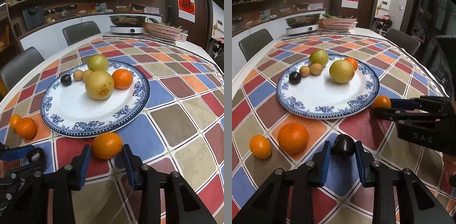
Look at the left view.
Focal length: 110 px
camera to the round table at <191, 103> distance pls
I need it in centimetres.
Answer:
Roughly 16.9cm.
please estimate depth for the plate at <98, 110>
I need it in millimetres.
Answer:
It's 171mm away.
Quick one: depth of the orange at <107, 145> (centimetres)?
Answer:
10.8cm.
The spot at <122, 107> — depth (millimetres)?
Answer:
It's roughly 164mm from the lens.
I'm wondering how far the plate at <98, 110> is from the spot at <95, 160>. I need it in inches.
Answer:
Approximately 3.1in.
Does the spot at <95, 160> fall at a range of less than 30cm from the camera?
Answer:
yep
